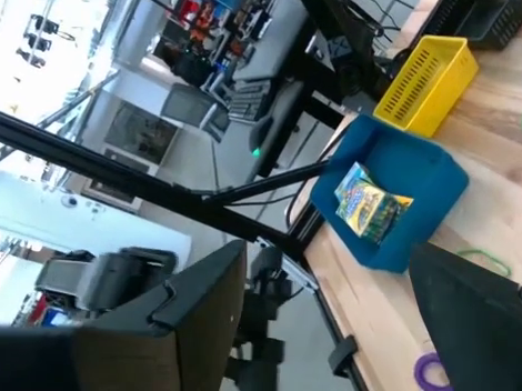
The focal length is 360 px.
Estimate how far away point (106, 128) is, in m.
4.581
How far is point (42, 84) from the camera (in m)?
3.981
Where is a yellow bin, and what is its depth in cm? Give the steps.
Pixel: (433, 94)
Edge pixels: (400, 128), (461, 37)
Span in pixels = √((461 − 400)² + (128 − 37)²) = 110 px
Actual span ≈ 16.8 cm
Distance from the camera = focal length × actual span ÷ span in pixels = 360 × 16.8 ÷ 110 = 55.0 cm
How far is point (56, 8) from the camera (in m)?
3.822
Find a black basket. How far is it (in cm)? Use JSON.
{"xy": [480, 17], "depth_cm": 58.1}
